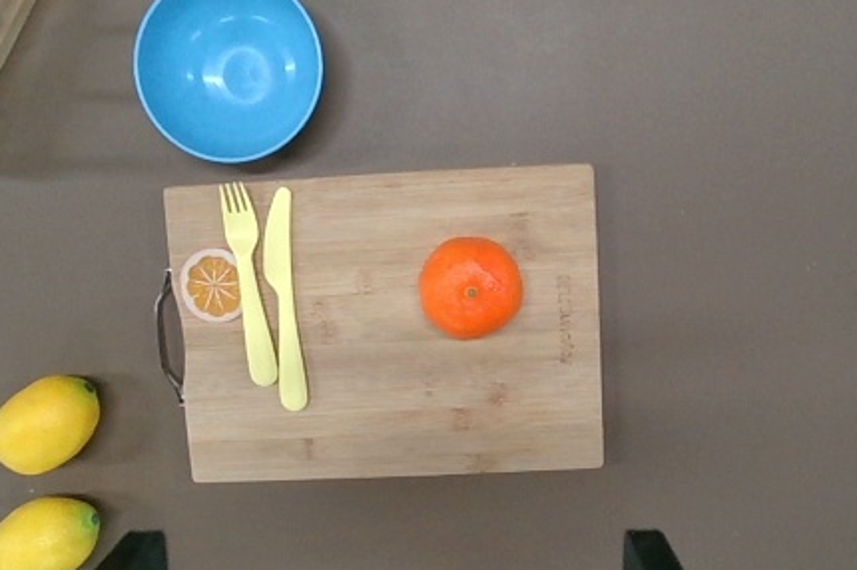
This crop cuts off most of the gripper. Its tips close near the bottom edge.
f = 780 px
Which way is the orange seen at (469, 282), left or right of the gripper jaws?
right
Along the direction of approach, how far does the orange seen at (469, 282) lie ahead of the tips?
approximately 371 mm
